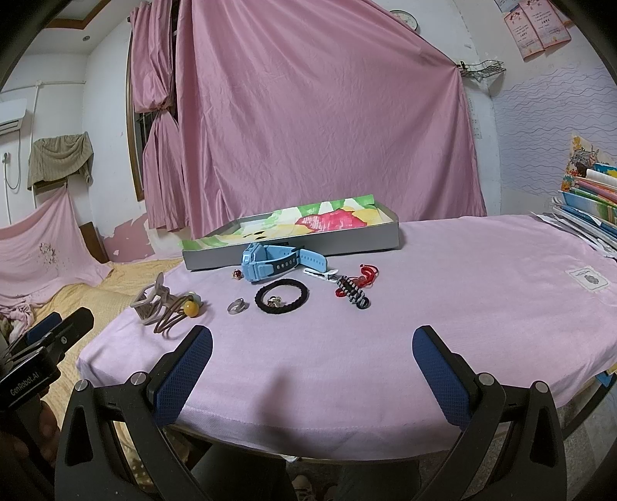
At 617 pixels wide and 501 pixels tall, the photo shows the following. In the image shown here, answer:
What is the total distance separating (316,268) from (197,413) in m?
0.20

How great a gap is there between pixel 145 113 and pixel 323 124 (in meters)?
1.52

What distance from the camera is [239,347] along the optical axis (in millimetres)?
181

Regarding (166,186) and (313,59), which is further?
(166,186)

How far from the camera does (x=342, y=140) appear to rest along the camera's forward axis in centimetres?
103.7

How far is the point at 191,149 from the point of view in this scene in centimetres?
107.0

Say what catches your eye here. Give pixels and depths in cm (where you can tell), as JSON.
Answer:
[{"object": "red-and-striped clip", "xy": [353, 289], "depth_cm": 22.2}, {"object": "white clip", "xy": [320, 274], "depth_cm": 28.0}, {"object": "tiny stud", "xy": [236, 274], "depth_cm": 30.5}, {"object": "small ring", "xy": [236, 306]}]

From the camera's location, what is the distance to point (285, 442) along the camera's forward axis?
0.11 metres

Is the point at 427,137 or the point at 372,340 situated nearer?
the point at 372,340

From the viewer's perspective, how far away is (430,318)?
0.17 meters

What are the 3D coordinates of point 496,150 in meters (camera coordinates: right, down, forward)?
(1.104, -0.649, 0.961)

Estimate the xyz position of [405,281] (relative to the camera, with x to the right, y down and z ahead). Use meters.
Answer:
(0.101, 0.022, 0.235)

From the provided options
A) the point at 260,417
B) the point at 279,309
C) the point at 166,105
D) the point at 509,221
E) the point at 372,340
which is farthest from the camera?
the point at 166,105

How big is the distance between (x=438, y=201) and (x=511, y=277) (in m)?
1.00

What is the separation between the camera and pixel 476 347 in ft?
0.42

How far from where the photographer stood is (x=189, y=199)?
1.12 meters

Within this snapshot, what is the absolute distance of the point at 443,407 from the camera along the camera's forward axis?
6.8 centimetres

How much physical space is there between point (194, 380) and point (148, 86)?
1.98 m
